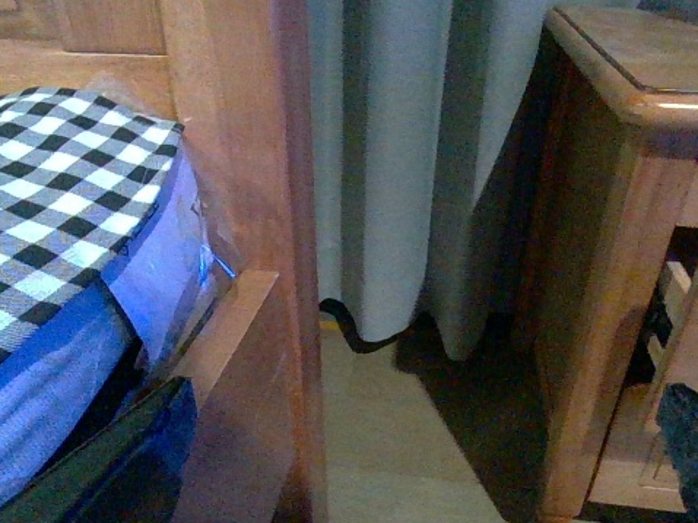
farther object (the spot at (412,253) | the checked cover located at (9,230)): The spot at (412,253)
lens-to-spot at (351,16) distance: 681 millimetres
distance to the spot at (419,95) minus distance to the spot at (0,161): 452 millimetres
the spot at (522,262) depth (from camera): 805 millimetres
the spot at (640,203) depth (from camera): 380 millimetres
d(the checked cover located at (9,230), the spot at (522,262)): 696 millimetres
